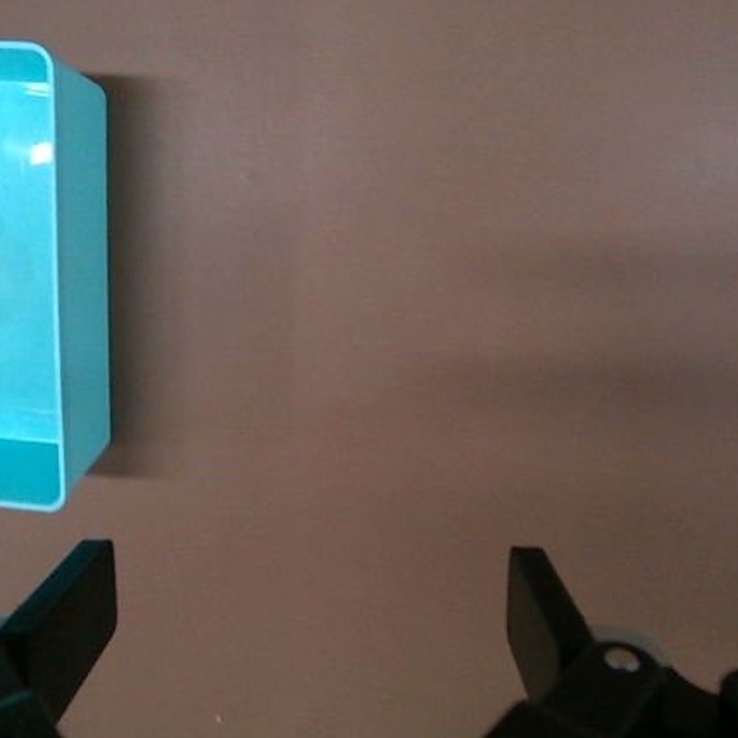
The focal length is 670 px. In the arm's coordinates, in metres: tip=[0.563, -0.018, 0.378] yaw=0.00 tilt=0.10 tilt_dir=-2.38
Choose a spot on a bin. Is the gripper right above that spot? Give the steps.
Bin: at (83, 254)
Spot straight below the gripper: (377, 333)
Gap right in the image ≈ -0.216 m
Gap up in the image ≈ 0.069 m
Image right, in the arm's axes = (cos(yaw), sin(yaw)) = (cos(0.00), sin(0.00)) = (1.000, 0.000)
Image up, in the arm's axes = (-sin(yaw), cos(yaw)) = (0.000, 1.000)
Move = gap right · image right + gap up · image up = -0.216 · (1.000, 0.000) + 0.069 · (0.000, 1.000) = (-0.216, 0.069) m
Goal = tip + move = (0.563, -0.018) + (-0.216, 0.069) = (0.347, 0.051) m
Length of the move = √((-0.216)² + 0.069²) = 0.227 m
Lined up (within 0.02 m)? 0.227 ≥ 0.02, so no
